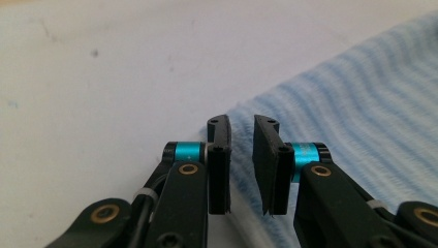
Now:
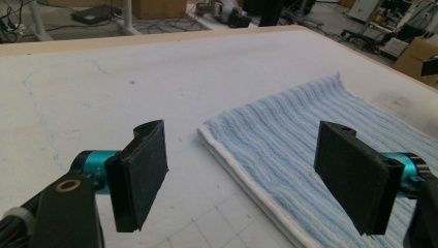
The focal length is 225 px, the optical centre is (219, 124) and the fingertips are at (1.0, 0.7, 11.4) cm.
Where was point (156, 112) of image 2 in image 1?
[126, 106]
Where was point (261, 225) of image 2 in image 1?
out of view
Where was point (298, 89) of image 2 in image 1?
[374, 46]
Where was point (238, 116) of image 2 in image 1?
[265, 110]
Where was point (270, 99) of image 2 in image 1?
[324, 71]
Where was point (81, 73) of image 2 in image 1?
[16, 44]
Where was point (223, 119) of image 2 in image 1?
[237, 118]
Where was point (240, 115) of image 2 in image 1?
[269, 107]
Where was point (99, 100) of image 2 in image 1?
[36, 92]
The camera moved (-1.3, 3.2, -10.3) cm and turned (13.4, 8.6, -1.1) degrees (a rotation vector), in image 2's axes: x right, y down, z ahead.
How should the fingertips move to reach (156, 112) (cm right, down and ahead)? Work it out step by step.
Match in image 1: (126, 106)
Lens distortion: small
With the camera's turn undone = (126, 106) rotated by (-13.4, -8.6, 1.1) degrees = (82, 157)
Disparity in x = 82 - 156 = -74 px
Pixels from centre = 82 - 219 = -137 px
Depth = (focal length × move right - pixels from centre × move ahead) / disparity = (225 × (-1.3) - (-137) × (-10.3)) / (-74) = (-292.5 - 1411.1) / (-74) = -1703.6 / (-74) = 23.0 cm
Right of the camera = (x - centre x) × depth / focal length = (156 - 219) × 23.0 / 225 = -6.4 cm
Down from the camera = (y - centre y) × depth / focal length = (112 - 124) × 23.0 / 225 = -1.2 cm
Offset = (right, down, depth) - fingertips = (-6.4, -1.2, 23.0) - (1.0, 0.7, 11.4) = (-7.4, -1.9, 11.6) cm
Between the fingers? no
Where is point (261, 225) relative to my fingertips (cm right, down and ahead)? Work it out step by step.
Match in image 1: out of view, so can't triangulate
Depth by eye ≈ 16.0 cm
Right of the camera ≈ 3.1 cm
Down from the camera ≈ 7.3 cm
Offset = (right, down, depth) - fingertips = (3.1, 7.3, 16.0) - (1.0, 0.7, 11.4) = (2.1, 6.6, 4.6) cm
Between the fingers? no
